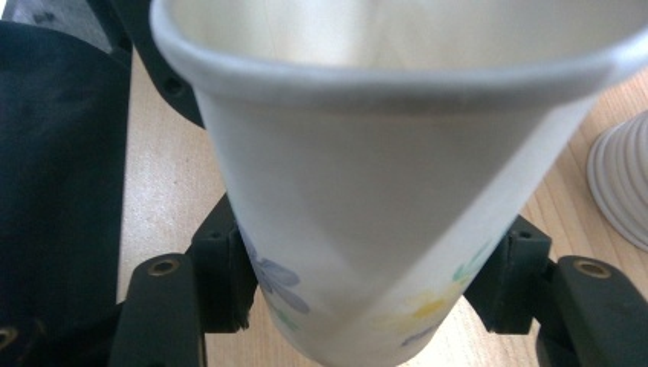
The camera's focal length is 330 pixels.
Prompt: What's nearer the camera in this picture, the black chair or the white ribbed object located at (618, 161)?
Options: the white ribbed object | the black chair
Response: the white ribbed object

